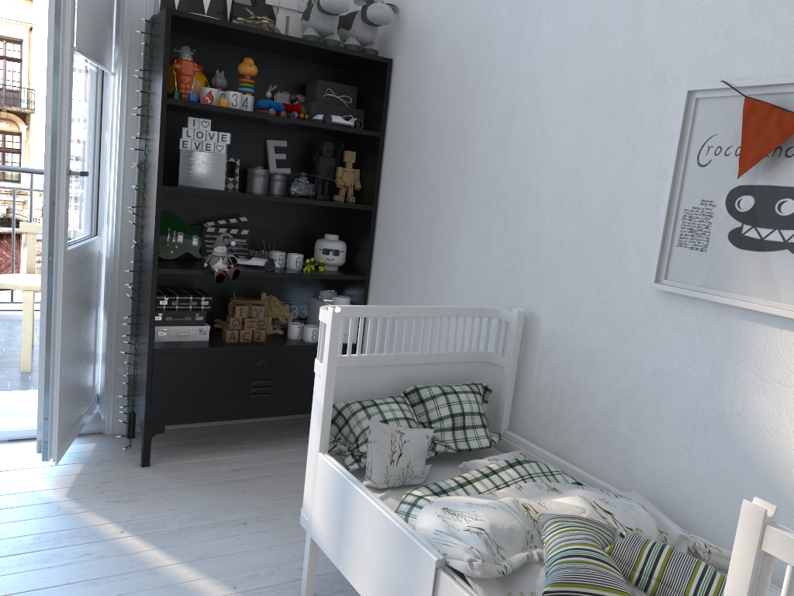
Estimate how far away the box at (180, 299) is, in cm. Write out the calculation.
Edges: (156, 298), (212, 299)
True size ~ 22.6 cm
Size in the image = sqrt((212 - 156)**2 + (299 - 298)**2) = 56 px
Focal length ~ 690 px
Depth = focal length * true size / size in the image = 690 * 22.6 / 56 = 278.5 cm
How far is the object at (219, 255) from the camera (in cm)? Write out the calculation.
Edges: (220, 233), (220, 283)
True size ~ 18.9 cm
Size in the image = 283 - 233 = 50 px
Depth = focal length * true size / size in the image = 690 * 18.9 / 50 = 260.8 cm
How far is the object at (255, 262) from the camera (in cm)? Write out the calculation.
Edges: (230, 257), (275, 266)
True size ~ 19.1 cm
Size in the image = sqrt((275 - 230)**2 + (266 - 257)**2) = 46 px
Depth = focal length * true size / size in the image = 690 * 19.1 / 46 = 286.5 cm
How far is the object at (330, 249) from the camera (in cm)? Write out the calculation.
Edges: (330, 233), (330, 270)
True size ~ 16.4 cm
Size in the image = 270 - 233 = 37 px
Depth = focal length * true size / size in the image = 690 * 16.4 / 37 = 305.8 cm
